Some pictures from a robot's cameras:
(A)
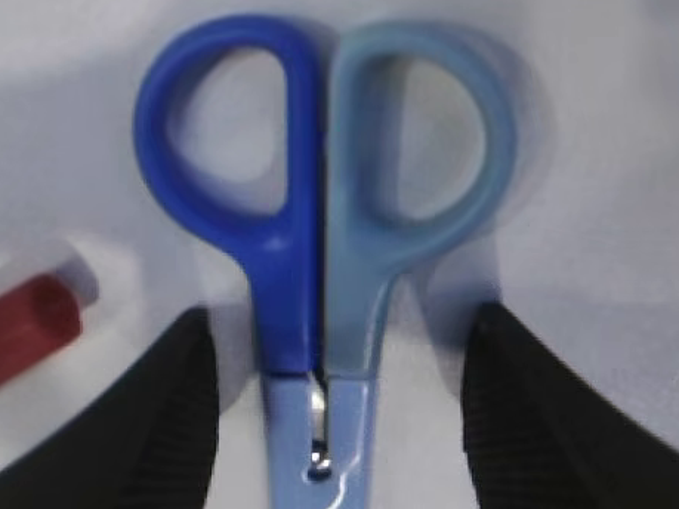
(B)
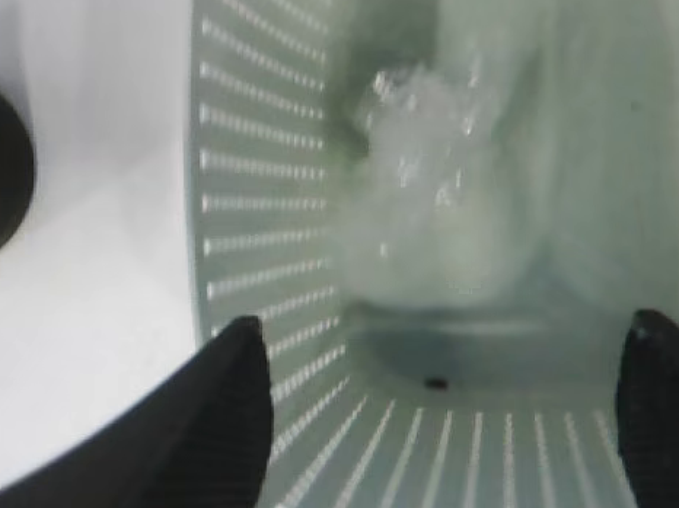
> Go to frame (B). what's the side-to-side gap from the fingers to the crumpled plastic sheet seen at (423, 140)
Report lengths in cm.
Left: 0.4 centimeters
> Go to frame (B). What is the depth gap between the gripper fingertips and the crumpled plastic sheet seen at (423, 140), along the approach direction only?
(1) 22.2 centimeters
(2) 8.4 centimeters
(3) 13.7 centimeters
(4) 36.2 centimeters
(3) 13.7 centimeters
